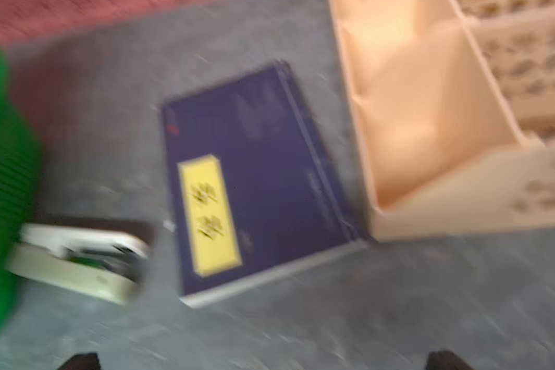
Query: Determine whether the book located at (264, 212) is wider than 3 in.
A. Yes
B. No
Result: A.
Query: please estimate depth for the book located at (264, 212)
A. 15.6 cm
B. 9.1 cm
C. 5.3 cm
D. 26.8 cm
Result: D.
